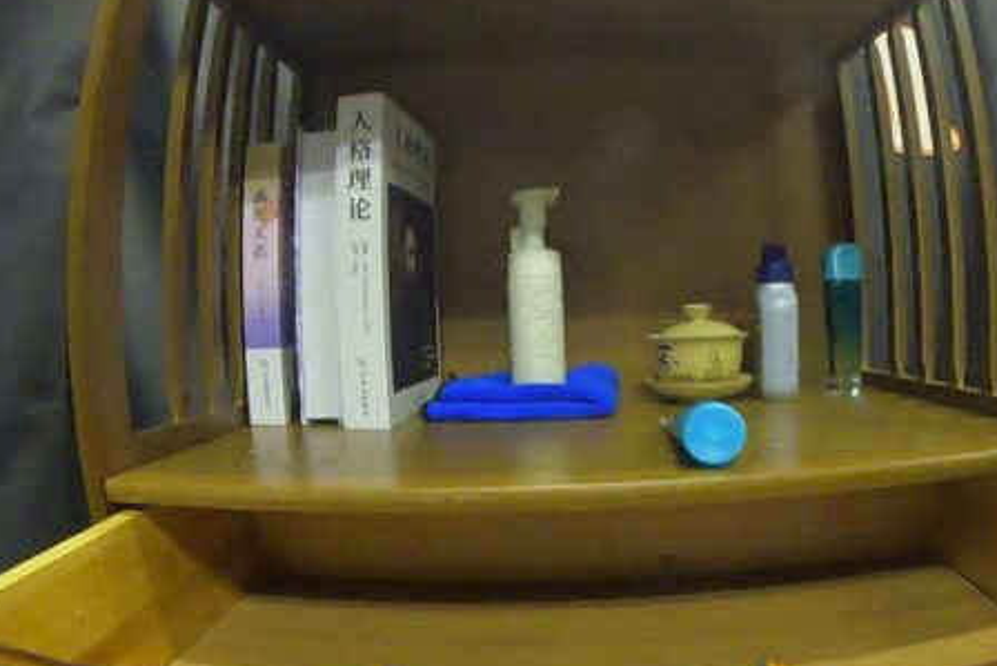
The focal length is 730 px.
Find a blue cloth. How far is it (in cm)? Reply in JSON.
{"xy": [477, 395], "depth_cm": 50.8}
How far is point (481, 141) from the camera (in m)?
0.639
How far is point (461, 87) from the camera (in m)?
0.633
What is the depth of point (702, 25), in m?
0.549
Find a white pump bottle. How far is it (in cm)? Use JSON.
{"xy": [537, 261], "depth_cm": 54.8}
